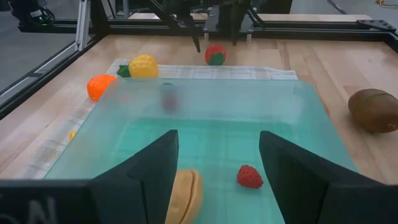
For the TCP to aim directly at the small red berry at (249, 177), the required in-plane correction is 4.3 centimetres to the right and 8.3 centimetres down.
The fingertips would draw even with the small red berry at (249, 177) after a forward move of 7.7 centimetres.
